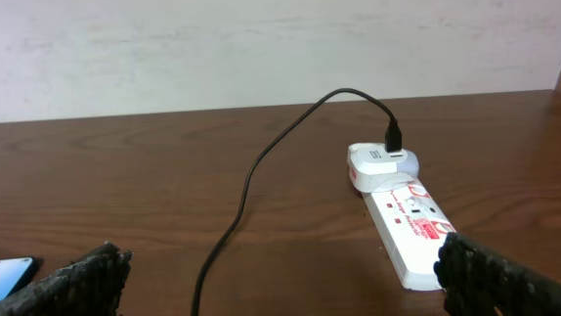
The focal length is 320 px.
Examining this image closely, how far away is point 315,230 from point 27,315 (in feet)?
0.95

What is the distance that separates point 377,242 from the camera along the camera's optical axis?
0.32m

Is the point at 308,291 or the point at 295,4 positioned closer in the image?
the point at 308,291

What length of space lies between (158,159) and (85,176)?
0.334ft

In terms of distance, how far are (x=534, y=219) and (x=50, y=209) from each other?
1.808ft

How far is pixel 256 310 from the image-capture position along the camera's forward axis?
0.26 m

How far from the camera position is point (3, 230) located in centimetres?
35.3

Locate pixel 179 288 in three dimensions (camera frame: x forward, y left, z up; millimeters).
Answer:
(282, 91, -116)

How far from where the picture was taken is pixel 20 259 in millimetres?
303

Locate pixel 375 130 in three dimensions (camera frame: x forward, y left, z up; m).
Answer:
(0.518, -0.154, 0.045)

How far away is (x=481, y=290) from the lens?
0.08 metres

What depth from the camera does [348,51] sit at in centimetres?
57.4

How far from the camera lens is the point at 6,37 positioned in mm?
527

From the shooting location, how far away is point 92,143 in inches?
20.56

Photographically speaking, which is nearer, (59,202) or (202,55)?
(59,202)

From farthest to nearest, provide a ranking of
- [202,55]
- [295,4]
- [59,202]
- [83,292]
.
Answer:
1. [202,55]
2. [295,4]
3. [59,202]
4. [83,292]

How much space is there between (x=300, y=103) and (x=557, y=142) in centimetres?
40.2
